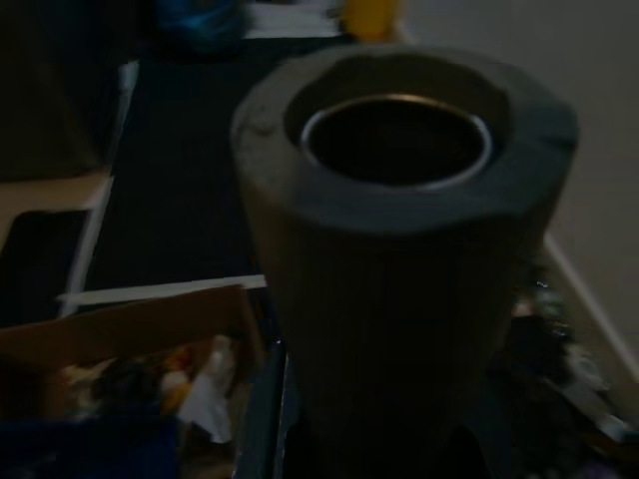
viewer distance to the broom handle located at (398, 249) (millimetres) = 37
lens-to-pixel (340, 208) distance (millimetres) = 38
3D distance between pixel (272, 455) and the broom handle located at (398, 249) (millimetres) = 45
